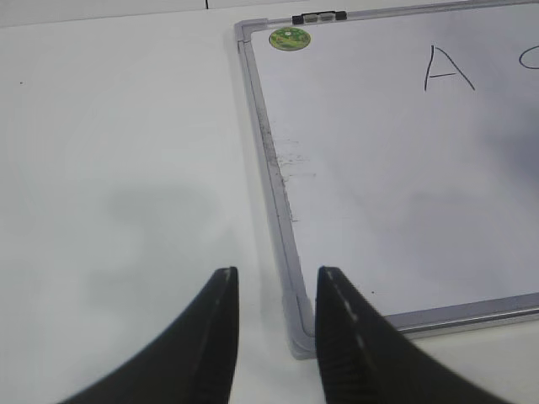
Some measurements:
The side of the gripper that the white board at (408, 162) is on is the right.
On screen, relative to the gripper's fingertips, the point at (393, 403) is lower.
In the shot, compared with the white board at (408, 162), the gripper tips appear lower.
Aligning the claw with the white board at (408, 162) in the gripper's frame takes 0.133 meters right and 0.050 meters down.
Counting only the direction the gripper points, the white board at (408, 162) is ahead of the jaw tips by 0.291 meters.
